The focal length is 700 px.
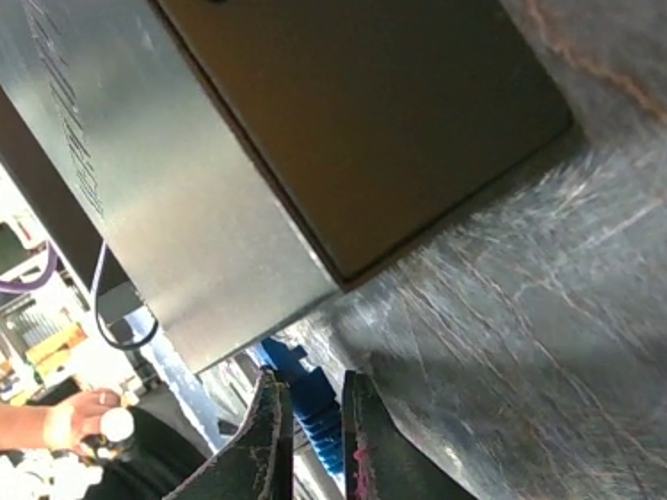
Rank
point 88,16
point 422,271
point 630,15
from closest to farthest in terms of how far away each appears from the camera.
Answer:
1. point 630,15
2. point 88,16
3. point 422,271

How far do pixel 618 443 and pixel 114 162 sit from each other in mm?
80

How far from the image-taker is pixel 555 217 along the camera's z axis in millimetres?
66

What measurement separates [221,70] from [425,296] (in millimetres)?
55

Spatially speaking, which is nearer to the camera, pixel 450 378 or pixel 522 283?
pixel 522 283

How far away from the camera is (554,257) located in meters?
0.070

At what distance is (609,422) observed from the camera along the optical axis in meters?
0.078

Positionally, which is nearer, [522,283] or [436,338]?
[522,283]

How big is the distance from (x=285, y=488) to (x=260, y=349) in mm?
63

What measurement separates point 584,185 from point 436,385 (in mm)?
63

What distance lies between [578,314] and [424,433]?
0.072 meters

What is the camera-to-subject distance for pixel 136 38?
0.063 metres

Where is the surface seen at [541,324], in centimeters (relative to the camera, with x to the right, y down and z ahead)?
(2.4, 0.9, 7.9)

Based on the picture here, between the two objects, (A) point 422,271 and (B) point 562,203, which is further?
(A) point 422,271

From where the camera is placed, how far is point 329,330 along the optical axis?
153 millimetres

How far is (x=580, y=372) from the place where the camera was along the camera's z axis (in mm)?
77

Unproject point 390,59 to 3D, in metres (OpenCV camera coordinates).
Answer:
(0.004, -0.015, 0.055)

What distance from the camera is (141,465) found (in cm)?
101.9

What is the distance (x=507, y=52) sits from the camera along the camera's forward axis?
5.7 cm

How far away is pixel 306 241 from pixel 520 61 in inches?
0.88

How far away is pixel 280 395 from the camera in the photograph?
0.406 ft

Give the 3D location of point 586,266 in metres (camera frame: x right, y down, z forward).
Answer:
(0.024, 0.002, 0.066)

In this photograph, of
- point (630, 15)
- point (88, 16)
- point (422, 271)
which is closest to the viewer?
point (630, 15)
